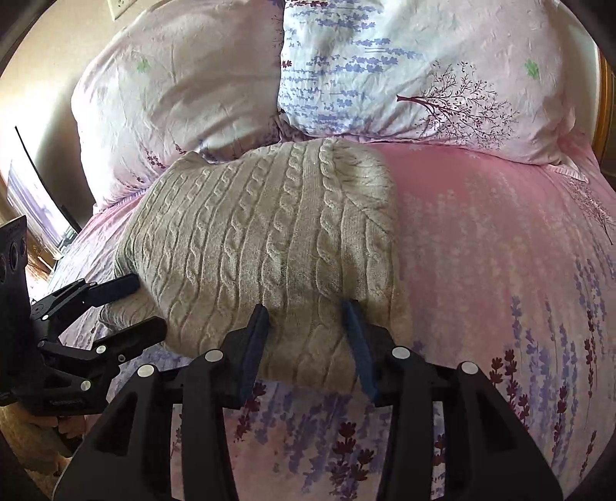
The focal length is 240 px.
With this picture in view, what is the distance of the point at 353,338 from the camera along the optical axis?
97 mm

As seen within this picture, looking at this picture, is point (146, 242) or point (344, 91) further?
point (344, 91)

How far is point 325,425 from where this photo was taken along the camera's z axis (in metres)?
0.099

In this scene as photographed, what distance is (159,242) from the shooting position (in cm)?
15.7

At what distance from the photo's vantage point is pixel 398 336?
0.106 meters

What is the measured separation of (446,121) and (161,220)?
295 mm

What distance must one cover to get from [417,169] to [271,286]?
196 mm

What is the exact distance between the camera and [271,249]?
129mm

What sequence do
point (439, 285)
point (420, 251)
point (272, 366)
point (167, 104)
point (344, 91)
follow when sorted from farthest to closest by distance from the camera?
1. point (167, 104)
2. point (344, 91)
3. point (420, 251)
4. point (439, 285)
5. point (272, 366)

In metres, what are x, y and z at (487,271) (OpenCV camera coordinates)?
(0.127, 0.014, 0.131)

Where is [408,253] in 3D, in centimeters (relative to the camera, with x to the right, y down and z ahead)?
(7.1, 0.2, 15.7)

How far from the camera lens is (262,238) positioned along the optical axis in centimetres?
13.5

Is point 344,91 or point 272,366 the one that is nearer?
point 272,366

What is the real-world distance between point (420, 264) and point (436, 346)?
0.192ft

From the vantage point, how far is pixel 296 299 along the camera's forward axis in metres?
0.120

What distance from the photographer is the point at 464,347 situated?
0.348ft

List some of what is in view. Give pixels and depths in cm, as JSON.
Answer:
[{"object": "folded sweater", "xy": [270, 239], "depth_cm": 13.3}]

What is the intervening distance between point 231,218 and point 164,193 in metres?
0.107
